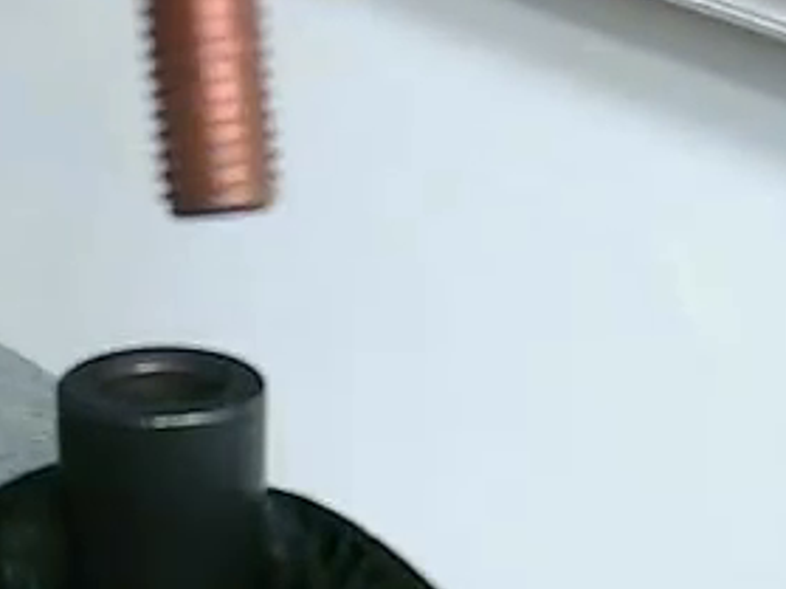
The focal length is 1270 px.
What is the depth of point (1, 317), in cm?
60.0
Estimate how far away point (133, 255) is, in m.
0.561
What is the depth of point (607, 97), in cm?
45.2
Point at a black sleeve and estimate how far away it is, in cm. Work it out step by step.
Pixel: (164, 548)
Edges: (66, 567), (271, 561)
Size in the image = sqrt((271 - 66)^2 + (567 - 561)^2) = 205 px
Actual size: about 1.9 cm
Depth = focal length * actual size / size in the image = 1270 * 1.9 / 205 = 11.8 cm
